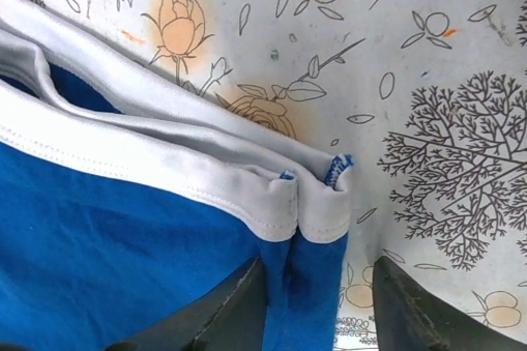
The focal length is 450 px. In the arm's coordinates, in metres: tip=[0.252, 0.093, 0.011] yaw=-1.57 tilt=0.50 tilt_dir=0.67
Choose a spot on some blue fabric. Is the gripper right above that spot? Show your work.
Blue fabric: pixel (89, 255)
Spot straight below the gripper: (318, 266)
Gap right in the image: about -0.092 m
Gap up in the image: about -0.010 m (measured parallel to the ground, though from here the point appears above the landing spot)
Image right, in the arm's axes = (cos(yaw), sin(yaw)) = (cos(-1.57), sin(-1.57)) = (0.001, -1.000)
Image up, in the arm's axes = (-sin(yaw), cos(yaw)) = (1.000, 0.001)
Move = gap right * image right + gap up * image up = -0.092 * (0.001, -1.000) + (-0.010) * (1.000, 0.001) = (-0.010, 0.092) m
Goal = tip + move = (0.252, 0.093) + (-0.010, 0.092) = (0.242, 0.185) m
Length of the move = sqrt((-0.010)^2 + 0.092^2) = 0.093 m
Lined up (within 0.02 m)? 0.093 >= 0.02, so no
